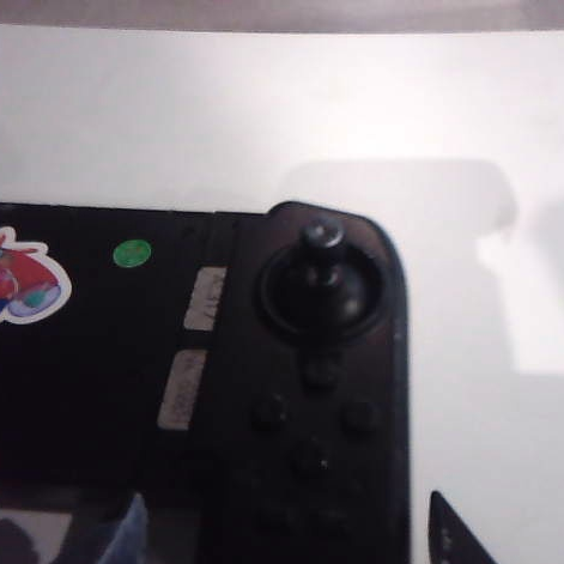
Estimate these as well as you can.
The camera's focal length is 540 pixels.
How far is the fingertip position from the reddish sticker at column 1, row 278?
3.9 inches
